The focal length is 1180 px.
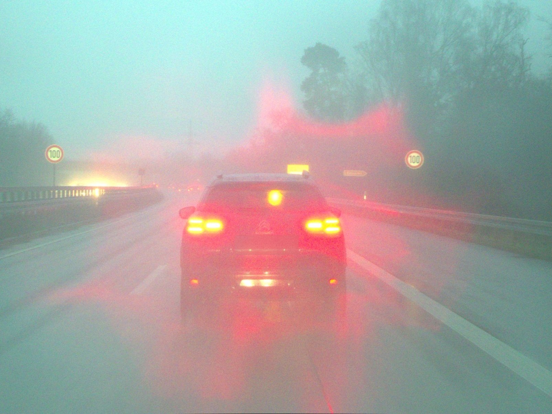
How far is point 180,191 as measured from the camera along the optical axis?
11.5 metres

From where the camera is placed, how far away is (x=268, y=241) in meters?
11.5

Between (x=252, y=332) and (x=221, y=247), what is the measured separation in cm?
89

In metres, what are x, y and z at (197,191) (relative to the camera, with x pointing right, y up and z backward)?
(-0.77, 0.15, -11.59)

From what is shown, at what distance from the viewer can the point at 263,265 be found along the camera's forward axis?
1149cm

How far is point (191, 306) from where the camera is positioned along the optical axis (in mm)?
11502

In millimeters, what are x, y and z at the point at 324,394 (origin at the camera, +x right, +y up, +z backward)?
(465, -1808, -11461)

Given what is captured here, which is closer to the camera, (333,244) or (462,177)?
(333,244)

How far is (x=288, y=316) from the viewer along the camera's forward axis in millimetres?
11488

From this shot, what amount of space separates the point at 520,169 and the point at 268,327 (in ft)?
122

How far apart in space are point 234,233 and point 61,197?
1453 inches

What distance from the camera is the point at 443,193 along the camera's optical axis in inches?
1883

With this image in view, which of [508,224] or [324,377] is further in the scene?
[508,224]

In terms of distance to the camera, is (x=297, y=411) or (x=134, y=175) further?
(x=134, y=175)

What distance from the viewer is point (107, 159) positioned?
157 feet

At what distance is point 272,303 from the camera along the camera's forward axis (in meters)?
11.4

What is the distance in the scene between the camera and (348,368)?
11.4 m

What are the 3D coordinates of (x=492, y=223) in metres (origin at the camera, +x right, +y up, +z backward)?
(8.72, -0.67, -47.57)

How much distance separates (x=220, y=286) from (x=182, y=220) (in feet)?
2.45

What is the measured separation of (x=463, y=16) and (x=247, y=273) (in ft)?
123

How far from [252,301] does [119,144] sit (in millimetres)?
37022
